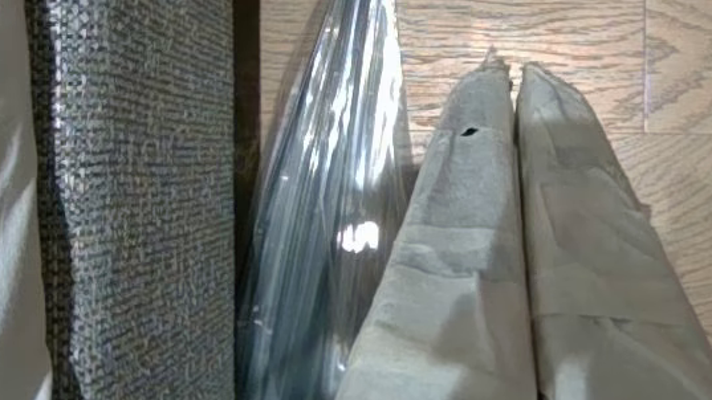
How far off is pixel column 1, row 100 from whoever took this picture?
25.8 centimeters.

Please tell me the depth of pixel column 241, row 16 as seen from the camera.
60.0 centimeters.

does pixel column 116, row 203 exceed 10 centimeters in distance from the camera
Yes.

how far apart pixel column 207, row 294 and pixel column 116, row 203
12.5 centimeters.

